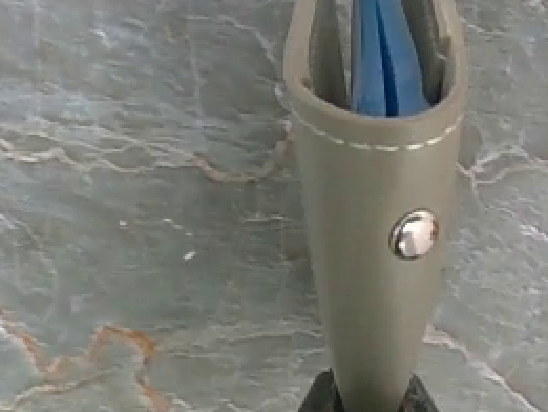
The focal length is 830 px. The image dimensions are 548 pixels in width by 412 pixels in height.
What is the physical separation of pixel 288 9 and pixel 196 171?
0.04 meters

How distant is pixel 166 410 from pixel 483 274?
0.299ft

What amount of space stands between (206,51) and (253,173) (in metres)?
0.03

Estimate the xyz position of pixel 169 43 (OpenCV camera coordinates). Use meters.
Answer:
(-0.022, -0.035, 0.188)

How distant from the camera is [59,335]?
188 mm

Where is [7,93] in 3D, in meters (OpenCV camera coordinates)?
(-0.054, -0.022, 0.180)

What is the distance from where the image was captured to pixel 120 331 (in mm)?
192

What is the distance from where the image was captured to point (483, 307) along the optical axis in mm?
222

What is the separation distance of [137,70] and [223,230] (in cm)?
4.0

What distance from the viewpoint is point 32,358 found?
187 mm

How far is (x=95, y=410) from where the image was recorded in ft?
0.63

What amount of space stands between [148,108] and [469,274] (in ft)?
0.31

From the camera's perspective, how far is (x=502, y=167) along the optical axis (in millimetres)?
218

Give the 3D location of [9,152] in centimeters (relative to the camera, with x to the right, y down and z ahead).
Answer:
(-5.4, -1.0, 18.1)

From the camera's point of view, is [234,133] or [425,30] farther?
[234,133]

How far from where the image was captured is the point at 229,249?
198mm

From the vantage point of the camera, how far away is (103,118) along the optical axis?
18.6 centimetres

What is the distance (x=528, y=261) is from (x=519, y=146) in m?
0.03

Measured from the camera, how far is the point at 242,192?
197 millimetres
